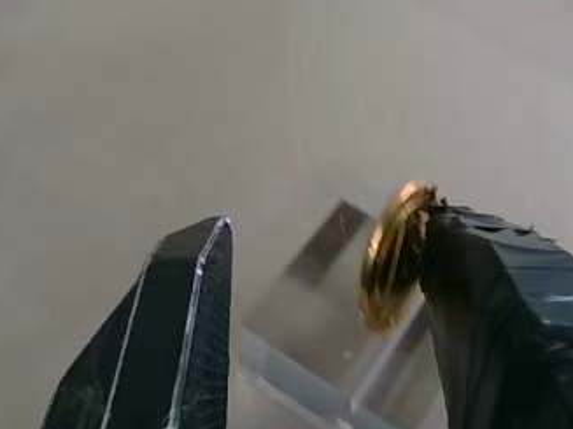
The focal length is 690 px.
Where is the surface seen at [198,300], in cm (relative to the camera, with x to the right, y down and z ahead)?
(-0.9, 0.9, 7.4)

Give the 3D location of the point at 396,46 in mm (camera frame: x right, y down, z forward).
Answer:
(27, -42, 171)

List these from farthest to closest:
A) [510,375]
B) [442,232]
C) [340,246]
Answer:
1. [340,246]
2. [442,232]
3. [510,375]

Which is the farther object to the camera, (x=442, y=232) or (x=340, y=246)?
(x=340, y=246)

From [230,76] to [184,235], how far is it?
7.8cm

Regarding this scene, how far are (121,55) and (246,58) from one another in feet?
0.095

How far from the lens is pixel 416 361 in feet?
0.388

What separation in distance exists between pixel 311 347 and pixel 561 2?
12.9 centimetres

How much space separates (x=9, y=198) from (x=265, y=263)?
0.168ft

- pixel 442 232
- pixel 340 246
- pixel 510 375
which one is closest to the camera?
pixel 510 375

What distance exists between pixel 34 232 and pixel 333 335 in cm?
5.8

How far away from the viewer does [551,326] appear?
6.6 cm

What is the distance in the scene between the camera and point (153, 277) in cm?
7.7

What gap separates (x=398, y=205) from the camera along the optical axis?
0.097m

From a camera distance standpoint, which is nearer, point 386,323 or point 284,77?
point 386,323

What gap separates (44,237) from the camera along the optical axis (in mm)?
127

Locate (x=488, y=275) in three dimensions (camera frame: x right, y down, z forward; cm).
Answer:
(2.2, 0.7, 7.7)

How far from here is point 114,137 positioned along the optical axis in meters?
0.143

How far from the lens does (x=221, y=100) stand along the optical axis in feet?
0.500

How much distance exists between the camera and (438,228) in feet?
0.307

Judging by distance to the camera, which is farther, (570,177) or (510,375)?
(570,177)

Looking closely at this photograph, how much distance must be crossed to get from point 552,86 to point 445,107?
0.030m

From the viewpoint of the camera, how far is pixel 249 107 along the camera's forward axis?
152mm
